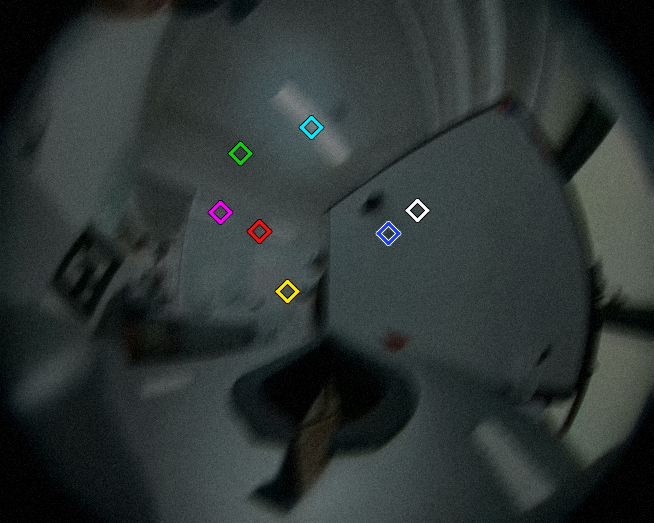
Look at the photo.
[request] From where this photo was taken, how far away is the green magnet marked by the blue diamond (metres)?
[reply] 0.65 m.
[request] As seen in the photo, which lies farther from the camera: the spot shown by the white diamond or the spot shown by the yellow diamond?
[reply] The spot shown by the yellow diamond.
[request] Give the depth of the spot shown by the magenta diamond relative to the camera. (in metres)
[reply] 2.06 m.
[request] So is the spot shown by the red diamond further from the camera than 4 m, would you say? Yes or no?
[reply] No.
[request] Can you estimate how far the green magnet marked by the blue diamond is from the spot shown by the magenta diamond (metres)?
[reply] 2.48 m.
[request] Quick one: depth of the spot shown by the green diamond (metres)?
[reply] 2.19 m.
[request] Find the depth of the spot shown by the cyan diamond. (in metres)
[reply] 1.35 m.
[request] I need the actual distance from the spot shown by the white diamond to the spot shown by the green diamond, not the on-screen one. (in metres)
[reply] 3.03 m.
